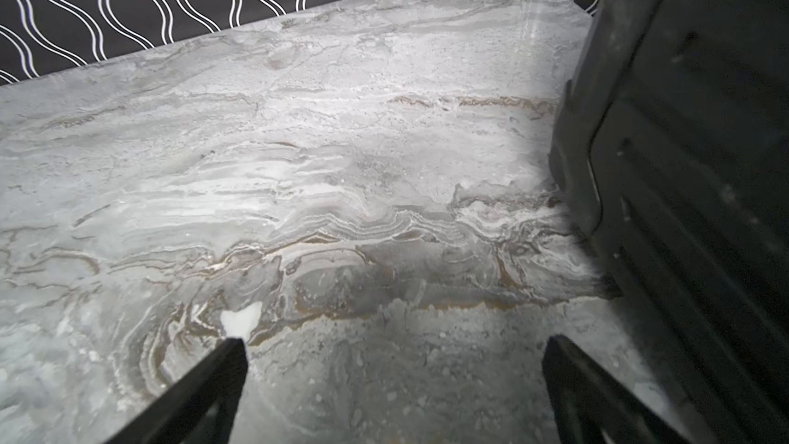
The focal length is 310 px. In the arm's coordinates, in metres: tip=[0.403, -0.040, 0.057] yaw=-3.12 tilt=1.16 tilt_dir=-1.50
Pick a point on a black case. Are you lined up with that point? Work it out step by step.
Black case: pixel (735, 148)
Spot straight below the gripper: (412, 384)
Offset right in the image ≈ 0.080 m
Offset up in the image ≈ 0.026 m
Image right, in the arm's axes = (cos(yaw), sin(yaw)) = (cos(-3.12), sin(-3.12)) = (-1.000, -0.022)
Image up, in the arm's axes = (-sin(yaw), cos(yaw)) = (0.022, -1.000)
Move = offset right × image right + offset up × image up = 0.080 × (-1.000, -0.022) + 0.026 × (0.022, -1.000) = (-0.079, -0.028) m
New position = tip + move = (0.403, -0.040) + (-0.079, -0.028) = (0.324, -0.068) m
Distance to move = √((-0.079)² + (-0.028)²) = 0.084 m
Lined up (within 0.02 m)? 0.084 ≥ 0.02, so no
